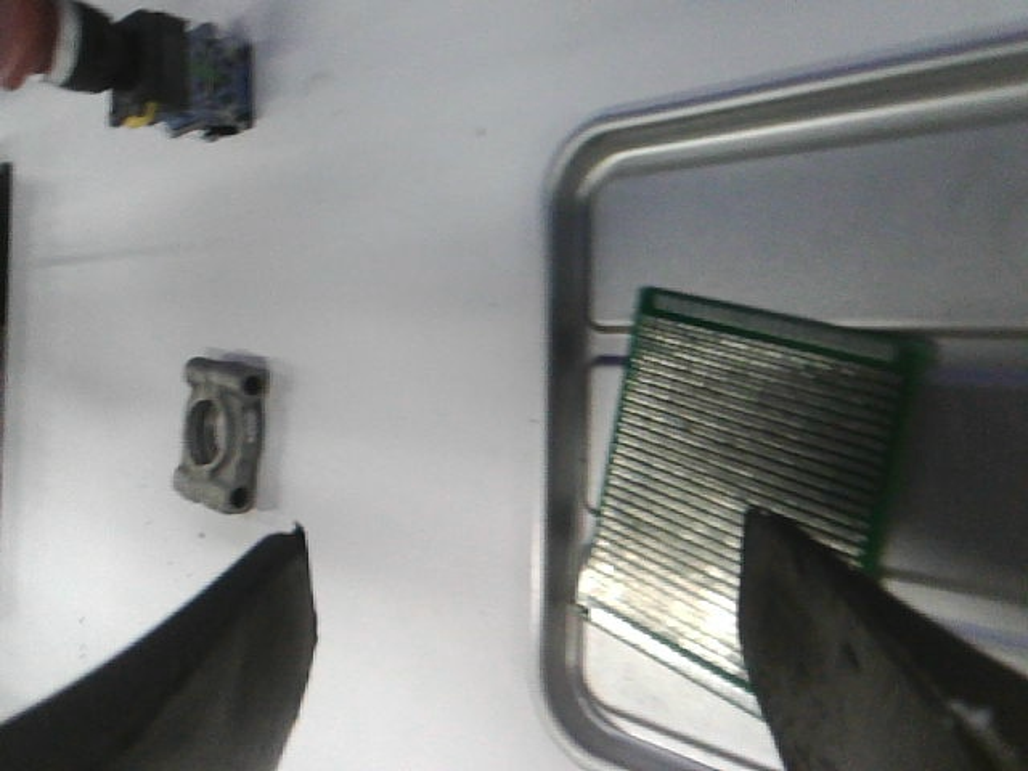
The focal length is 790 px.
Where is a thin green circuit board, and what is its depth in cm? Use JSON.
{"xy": [750, 408], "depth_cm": 16.5}
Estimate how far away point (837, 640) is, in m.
0.085
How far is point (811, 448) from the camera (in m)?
0.157
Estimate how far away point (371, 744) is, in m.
0.241
